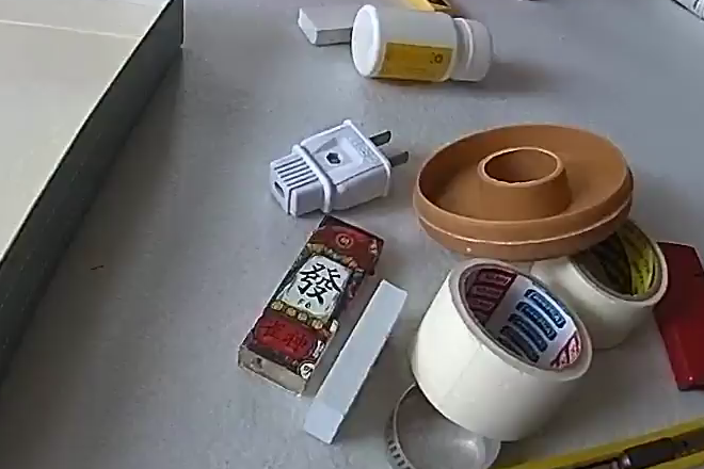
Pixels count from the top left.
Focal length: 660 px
If the image were wrongly displayed as its mirror image, which way would one look from the white plug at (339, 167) to find the brown spool disc, left or right?

left

If you stood in front of the camera looking at it, would the brown spool disc be on your left?

yes

